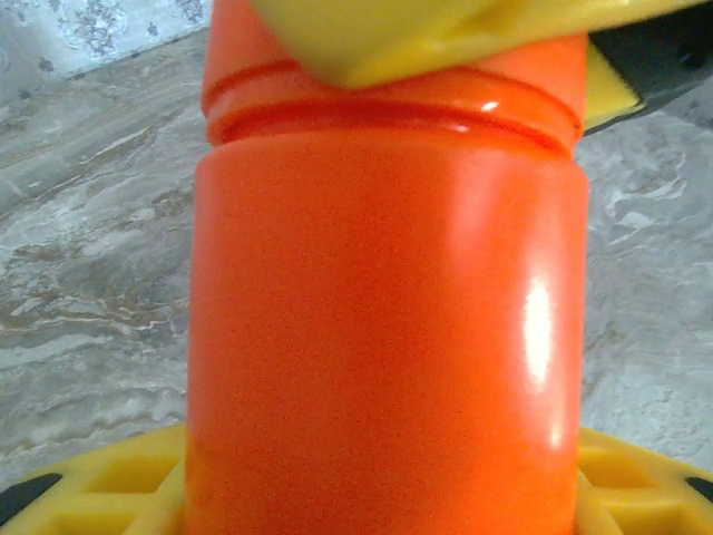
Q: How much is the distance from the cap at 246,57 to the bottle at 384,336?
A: 3.5 centimeters
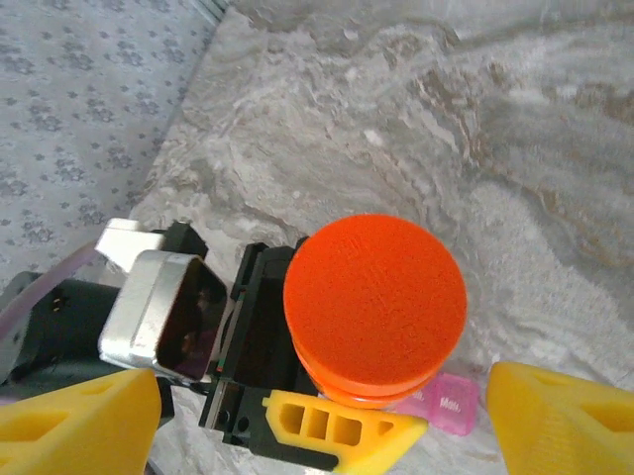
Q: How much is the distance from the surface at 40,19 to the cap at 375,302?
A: 73.8 centimeters
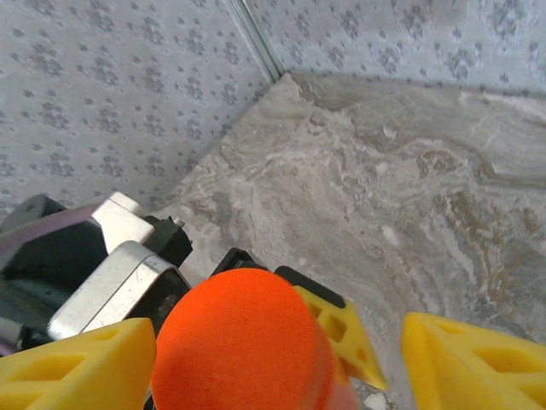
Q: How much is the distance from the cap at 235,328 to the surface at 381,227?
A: 34.9 centimeters
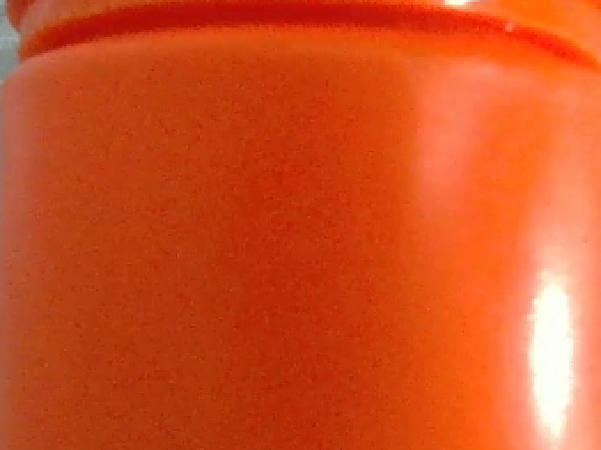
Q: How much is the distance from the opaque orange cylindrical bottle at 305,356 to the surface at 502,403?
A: 1.5 centimeters
